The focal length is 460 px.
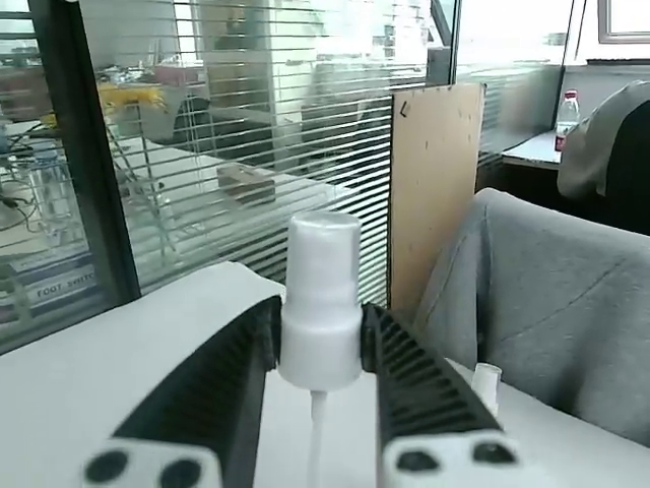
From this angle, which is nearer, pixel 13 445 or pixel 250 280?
pixel 13 445

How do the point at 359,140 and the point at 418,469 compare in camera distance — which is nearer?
the point at 418,469

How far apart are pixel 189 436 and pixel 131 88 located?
716 millimetres

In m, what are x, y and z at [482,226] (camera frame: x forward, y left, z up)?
(0.547, -0.178, 0.021)

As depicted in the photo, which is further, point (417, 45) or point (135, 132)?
point (417, 45)

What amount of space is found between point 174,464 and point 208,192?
0.80 metres

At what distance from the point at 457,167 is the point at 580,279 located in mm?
959

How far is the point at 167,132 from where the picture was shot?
749mm

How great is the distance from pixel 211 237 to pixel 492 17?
117.2 cm

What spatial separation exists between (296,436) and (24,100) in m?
0.54

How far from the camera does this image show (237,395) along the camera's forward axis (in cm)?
9.3

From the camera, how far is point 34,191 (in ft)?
2.07

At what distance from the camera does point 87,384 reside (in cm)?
54.2

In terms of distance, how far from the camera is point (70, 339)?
0.62 m

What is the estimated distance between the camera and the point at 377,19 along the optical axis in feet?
3.47

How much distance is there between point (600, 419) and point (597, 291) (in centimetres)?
14.7

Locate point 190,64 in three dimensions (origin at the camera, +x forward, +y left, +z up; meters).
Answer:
(0.743, 0.231, 0.290)

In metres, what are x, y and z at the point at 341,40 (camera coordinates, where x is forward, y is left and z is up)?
(0.988, -0.017, 0.438)

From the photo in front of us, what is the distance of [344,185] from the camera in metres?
1.12

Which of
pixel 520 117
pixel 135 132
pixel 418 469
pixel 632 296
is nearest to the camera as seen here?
pixel 418 469

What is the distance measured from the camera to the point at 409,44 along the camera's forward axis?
3.837 feet

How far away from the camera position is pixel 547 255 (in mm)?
508

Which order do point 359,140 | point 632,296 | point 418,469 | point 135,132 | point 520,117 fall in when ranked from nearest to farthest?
point 418,469
point 632,296
point 135,132
point 359,140
point 520,117
